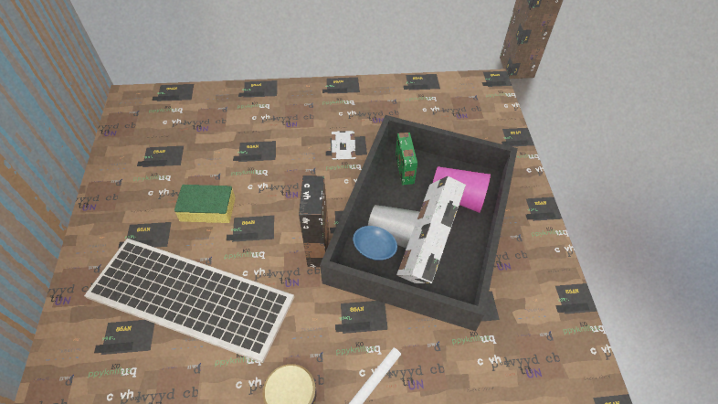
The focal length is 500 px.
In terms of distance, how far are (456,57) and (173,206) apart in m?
1.908

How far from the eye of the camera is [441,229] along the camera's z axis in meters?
0.861

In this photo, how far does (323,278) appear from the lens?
0.943m

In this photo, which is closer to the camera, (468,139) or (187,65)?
(468,139)

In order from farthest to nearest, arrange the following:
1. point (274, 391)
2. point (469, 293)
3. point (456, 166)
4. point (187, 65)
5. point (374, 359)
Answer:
point (187, 65) > point (456, 166) > point (469, 293) > point (374, 359) > point (274, 391)

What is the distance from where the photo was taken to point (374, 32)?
8.797 feet

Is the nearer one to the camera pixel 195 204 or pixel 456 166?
pixel 195 204

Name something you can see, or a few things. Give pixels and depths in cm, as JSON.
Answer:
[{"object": "box", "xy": [313, 218], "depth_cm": 84.3}, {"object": "bowl", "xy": [374, 242], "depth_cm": 95.3}, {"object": "can", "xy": [290, 393], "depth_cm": 81.6}, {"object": "card", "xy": [343, 144], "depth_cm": 116.8}]

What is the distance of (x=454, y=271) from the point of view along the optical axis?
977mm

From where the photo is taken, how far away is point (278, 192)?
108.9 cm

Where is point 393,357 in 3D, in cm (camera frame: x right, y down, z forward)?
(4.1, 18.4, 59.3)

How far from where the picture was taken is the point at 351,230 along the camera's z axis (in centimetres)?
103.0

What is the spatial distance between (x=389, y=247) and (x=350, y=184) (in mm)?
214

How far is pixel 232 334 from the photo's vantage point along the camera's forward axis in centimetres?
89.0

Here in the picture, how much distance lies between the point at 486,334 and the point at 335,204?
1.324 ft

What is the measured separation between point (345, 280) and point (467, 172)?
0.339 meters

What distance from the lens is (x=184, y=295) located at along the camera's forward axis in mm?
933

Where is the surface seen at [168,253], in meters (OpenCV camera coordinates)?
(-0.368, 0.100, 0.986)
